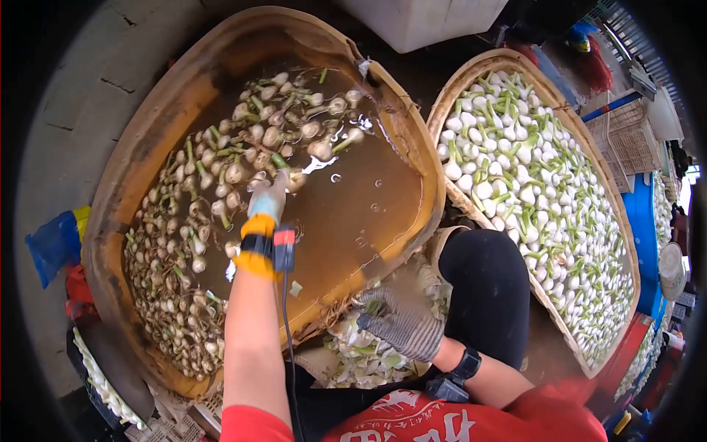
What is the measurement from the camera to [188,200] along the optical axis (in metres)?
0.51

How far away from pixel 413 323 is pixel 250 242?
0.26m

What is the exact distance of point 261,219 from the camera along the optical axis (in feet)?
1.15

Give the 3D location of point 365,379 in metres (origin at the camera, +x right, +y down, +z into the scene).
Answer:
(0.021, 0.491, 0.654)

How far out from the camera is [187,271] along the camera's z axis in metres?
0.52

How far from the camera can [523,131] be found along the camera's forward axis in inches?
19.15

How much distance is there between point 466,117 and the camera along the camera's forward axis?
1.633 ft

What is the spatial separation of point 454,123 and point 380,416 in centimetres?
63.9

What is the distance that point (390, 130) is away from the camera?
0.46m

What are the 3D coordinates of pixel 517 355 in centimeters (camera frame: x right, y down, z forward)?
(27.5, 21.1, 28.4)

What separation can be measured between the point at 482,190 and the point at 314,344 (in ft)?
2.00

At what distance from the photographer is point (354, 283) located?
0.48 metres

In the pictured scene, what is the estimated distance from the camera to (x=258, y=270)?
0.31 meters

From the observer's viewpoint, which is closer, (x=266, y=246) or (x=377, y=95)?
(x=266, y=246)

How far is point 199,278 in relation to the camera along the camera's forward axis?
52.0cm

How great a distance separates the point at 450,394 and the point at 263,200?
42.9 centimetres

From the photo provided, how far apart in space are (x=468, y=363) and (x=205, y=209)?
2.220ft

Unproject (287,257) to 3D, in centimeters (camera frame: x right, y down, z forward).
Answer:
(-10.8, 3.4, 32.5)

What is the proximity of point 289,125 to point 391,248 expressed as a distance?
38.3cm
